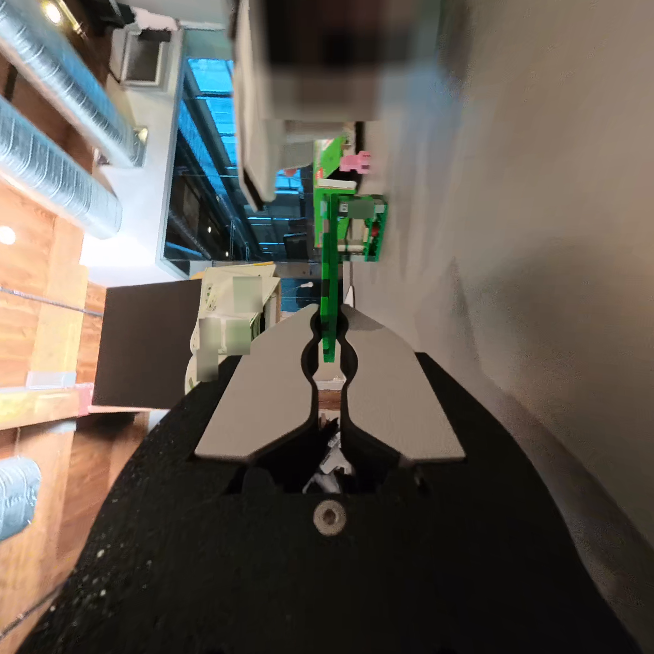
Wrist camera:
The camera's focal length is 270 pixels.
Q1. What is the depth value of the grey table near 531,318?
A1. Around 9.1 centimeters.

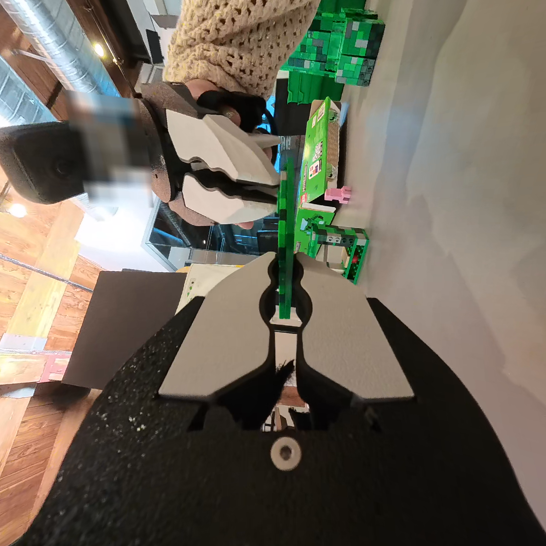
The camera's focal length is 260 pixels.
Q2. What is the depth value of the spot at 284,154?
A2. Around 396.5 centimeters.

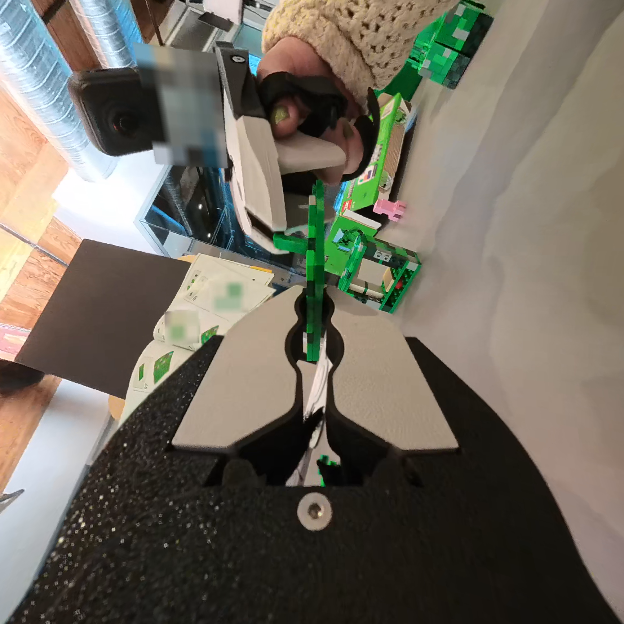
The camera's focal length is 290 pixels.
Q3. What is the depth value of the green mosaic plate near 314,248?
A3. Around 10.9 centimeters.

